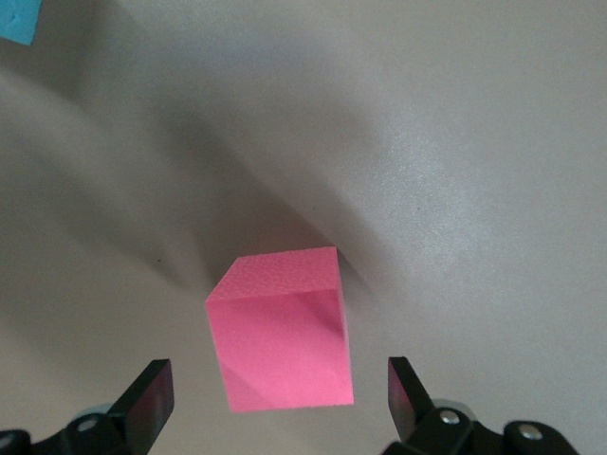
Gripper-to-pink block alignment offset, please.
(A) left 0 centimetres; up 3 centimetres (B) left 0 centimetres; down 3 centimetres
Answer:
A
